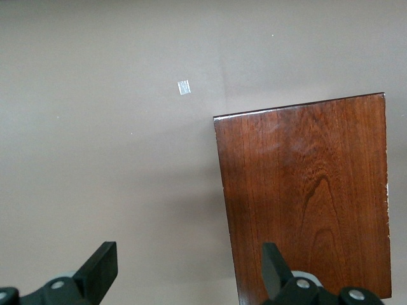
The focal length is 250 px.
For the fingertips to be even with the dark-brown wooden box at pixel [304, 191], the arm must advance 22.0 centimeters.
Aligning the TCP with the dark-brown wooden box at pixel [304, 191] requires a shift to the right.
